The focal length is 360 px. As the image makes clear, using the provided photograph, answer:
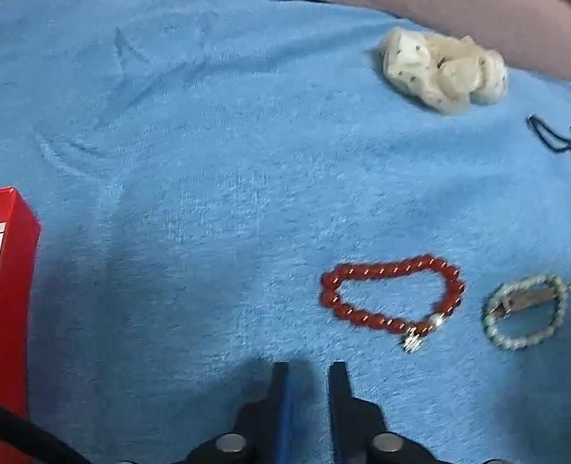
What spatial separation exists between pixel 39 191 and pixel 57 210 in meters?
0.022

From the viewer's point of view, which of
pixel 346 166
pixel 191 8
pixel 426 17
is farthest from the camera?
pixel 426 17

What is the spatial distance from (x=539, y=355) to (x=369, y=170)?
0.459 feet

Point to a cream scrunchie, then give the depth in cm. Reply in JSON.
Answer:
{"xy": [444, 67], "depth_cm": 23.4}

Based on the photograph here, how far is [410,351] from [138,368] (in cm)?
11.2

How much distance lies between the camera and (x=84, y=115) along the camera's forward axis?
7.45 inches

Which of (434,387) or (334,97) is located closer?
(434,387)

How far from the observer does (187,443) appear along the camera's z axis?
0.109 metres

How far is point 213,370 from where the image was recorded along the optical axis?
12.5 cm

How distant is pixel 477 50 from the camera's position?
0.250 metres

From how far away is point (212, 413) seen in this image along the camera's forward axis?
11.6 cm

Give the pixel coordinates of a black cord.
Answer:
(563, 140)

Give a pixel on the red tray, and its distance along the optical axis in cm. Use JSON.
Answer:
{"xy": [21, 357], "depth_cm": 10.9}

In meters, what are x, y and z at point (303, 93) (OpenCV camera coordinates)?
(0.010, -0.091, 0.222)

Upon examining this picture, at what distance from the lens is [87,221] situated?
0.152 meters

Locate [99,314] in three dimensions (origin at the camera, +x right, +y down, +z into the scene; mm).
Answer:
(-77, 31, 130)

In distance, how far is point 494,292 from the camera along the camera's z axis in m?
0.163

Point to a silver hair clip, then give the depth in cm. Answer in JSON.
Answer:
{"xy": [525, 311], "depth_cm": 16.0}

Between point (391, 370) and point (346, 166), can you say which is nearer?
point (391, 370)

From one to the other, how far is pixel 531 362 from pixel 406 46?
0.234 metres

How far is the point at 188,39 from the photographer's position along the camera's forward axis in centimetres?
24.3

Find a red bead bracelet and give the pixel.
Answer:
(392, 296)
